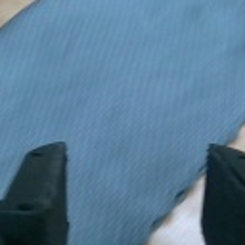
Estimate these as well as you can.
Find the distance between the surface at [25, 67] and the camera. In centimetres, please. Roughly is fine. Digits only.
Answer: 19
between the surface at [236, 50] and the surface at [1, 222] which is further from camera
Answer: surface at [236, 50]
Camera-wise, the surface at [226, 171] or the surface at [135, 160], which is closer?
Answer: surface at [226, 171]
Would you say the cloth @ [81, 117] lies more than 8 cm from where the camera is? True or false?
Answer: True.
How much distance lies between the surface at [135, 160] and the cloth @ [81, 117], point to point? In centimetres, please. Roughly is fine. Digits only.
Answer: 3
